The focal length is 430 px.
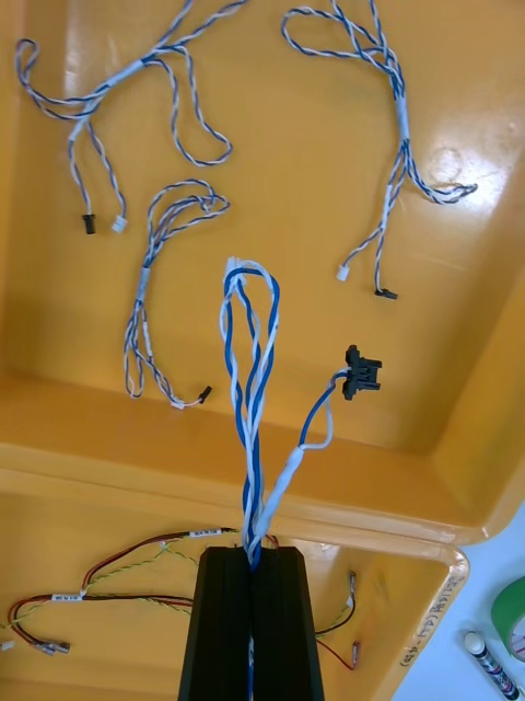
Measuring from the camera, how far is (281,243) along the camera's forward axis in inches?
9.81

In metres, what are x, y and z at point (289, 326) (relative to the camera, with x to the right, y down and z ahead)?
(0.022, -0.014, 0.269)

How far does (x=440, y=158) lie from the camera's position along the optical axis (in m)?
0.24

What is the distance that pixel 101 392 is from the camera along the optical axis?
277mm

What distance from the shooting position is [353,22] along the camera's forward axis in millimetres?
208

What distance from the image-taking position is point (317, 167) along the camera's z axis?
0.23 m

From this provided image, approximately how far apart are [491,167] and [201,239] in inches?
6.61

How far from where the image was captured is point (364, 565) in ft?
1.15

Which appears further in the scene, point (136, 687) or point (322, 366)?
point (136, 687)

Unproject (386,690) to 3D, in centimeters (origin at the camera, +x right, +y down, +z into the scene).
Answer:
(9.8, 25.0, 31.4)

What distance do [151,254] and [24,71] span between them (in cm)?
10.4

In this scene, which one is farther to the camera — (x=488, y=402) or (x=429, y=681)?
(x=429, y=681)

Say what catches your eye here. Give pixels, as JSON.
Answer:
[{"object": "twisted blue-and-white cable", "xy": [255, 365]}]

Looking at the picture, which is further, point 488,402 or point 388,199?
point 488,402

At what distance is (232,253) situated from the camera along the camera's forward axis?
0.819ft

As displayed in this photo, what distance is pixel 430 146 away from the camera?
233 mm

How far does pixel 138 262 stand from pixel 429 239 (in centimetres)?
17.1

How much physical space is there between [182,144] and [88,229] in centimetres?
6.8
